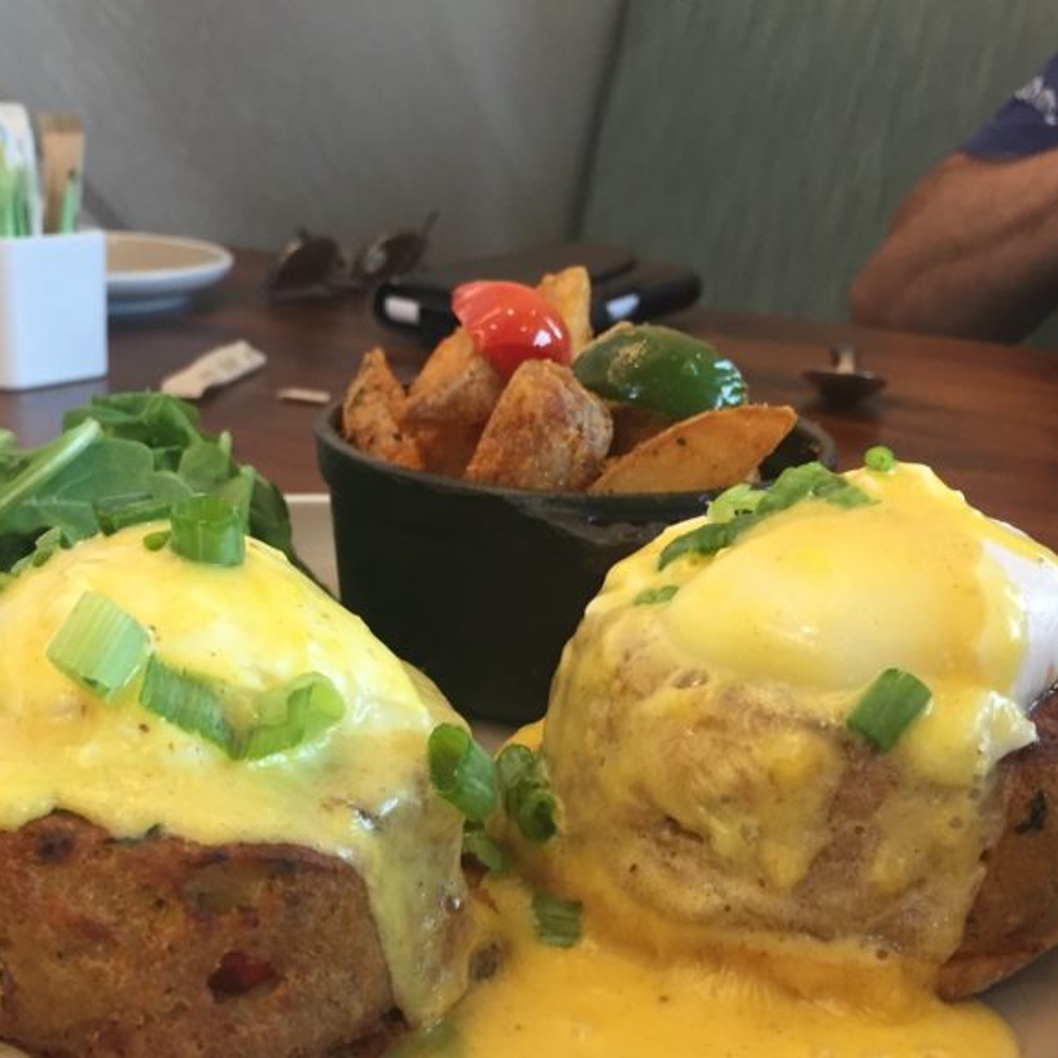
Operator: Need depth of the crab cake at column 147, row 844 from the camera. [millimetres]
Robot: 296
